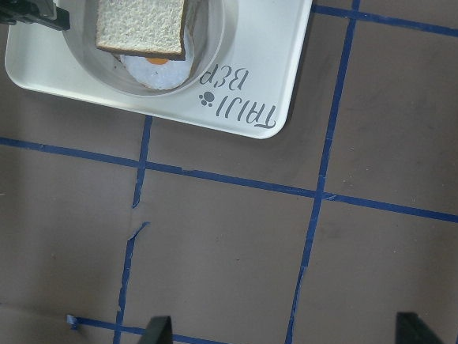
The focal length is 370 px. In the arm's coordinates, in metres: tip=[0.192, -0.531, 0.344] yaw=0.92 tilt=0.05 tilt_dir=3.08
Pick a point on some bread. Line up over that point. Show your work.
Bread: at (143, 28)
Spot straight below the gripper: (271, 220)
Offset right in the image: about -0.146 m
Offset up in the image: about 0.235 m
Image right, in the arm's axes = (cos(yaw), sin(yaw)) = (cos(0.92), sin(0.92)) = (0.606, 0.796)
Image up, in the arm's axes = (-sin(yaw), cos(yaw)) = (-0.796, 0.606)
Move = offset right * image right + offset up * image up = -0.146 * (0.606, 0.796) + 0.235 * (-0.796, 0.606) = (-0.276, 0.026) m
New position = tip + move = (0.192, -0.531) + (-0.276, 0.026) = (-0.084, -0.505) m
Length of the move = sqrt((-0.276)^2 + 0.026^2) = 0.277 m
Already lined up (within 0.02 m)? 0.277 >= 0.02, so no
